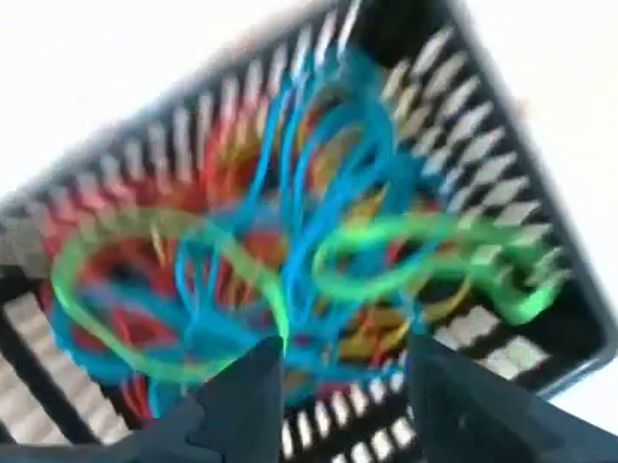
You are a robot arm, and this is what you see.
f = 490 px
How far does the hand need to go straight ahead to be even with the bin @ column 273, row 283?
3.9 cm

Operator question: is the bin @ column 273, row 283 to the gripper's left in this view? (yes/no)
yes

